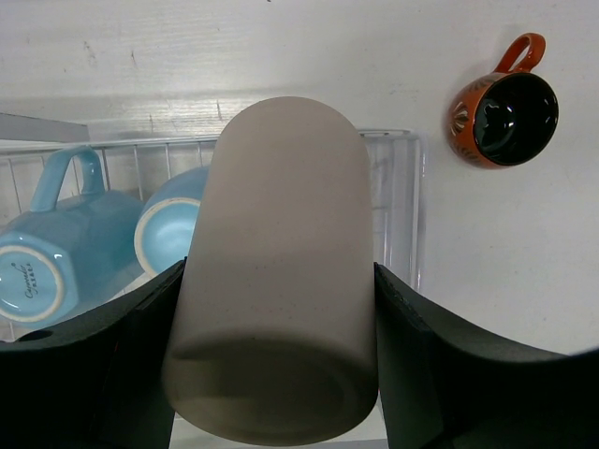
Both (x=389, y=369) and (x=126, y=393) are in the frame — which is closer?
(x=126, y=393)

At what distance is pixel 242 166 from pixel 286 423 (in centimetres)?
8.7

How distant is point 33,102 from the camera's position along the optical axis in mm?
332

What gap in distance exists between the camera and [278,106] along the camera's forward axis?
153mm

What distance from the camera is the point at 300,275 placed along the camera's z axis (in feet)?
0.337

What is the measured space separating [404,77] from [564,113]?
163mm

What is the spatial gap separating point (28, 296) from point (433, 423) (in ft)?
0.752

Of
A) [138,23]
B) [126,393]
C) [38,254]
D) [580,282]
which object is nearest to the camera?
[126,393]

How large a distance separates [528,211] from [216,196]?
1.180 ft

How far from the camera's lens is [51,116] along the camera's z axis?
13.22 inches

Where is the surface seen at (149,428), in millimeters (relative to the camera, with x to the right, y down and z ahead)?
(-41, 56, 101)

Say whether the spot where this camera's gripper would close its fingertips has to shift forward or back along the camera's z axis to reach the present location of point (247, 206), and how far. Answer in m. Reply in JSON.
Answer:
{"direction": "back", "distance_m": 0.032}

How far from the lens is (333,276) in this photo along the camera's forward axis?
0.349ft

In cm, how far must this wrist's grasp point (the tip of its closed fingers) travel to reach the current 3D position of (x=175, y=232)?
9.2

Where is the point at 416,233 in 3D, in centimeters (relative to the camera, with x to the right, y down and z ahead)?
(12.0, 0.7, 37.1)

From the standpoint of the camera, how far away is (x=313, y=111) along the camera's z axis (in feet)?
0.502

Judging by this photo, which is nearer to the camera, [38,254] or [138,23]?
[38,254]

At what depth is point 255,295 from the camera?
0.321 feet

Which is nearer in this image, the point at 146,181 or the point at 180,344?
the point at 180,344

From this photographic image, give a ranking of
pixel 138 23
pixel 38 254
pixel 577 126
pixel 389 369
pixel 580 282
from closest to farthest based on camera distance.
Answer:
pixel 389 369 → pixel 38 254 → pixel 138 23 → pixel 577 126 → pixel 580 282

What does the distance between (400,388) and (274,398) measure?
0.036 metres

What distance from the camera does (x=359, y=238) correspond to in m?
0.123

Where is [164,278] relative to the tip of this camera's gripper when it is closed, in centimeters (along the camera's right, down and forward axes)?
(-3.9, 0.0, -2.7)

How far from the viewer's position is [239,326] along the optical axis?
0.306 feet

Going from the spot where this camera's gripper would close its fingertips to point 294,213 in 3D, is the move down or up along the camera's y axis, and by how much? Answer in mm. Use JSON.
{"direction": "up", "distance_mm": 22}

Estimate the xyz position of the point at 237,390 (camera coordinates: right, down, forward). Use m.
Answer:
(-0.018, 0.048, 0.106)

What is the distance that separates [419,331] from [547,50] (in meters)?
0.377
